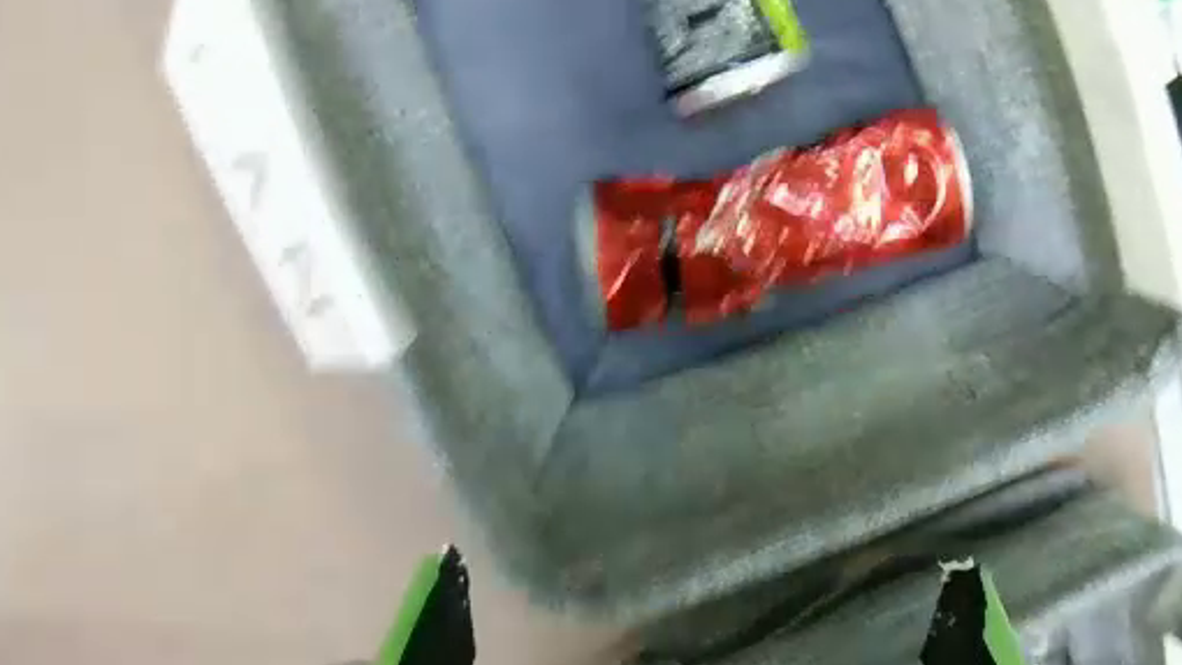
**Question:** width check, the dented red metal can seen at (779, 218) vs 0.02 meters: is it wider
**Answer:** Yes.

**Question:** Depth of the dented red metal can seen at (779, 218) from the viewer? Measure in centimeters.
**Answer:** Approx. 25.6 centimeters.

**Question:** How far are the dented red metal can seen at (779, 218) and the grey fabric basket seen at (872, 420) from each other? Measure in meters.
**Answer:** Approx. 0.076 meters.

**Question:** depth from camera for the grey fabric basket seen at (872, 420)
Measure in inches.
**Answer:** Approx. 10.9 inches.

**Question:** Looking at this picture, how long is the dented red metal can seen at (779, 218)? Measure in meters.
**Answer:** Approx. 0.122 meters.

